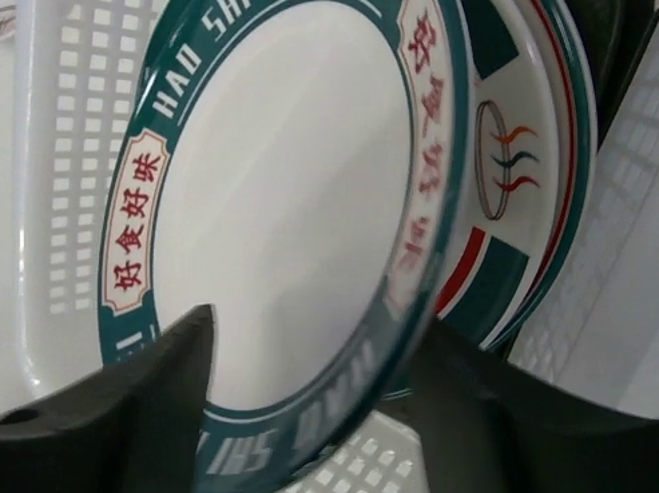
Prompt: Which side edge, left or right, could the dark square plate located at (610,8) reach with the shorter sideways trip?
Response: right

Prompt: Right or left: which direction should I push the dark square plate located at (610,8) to close its gap with the photo's centre line?
Response: left

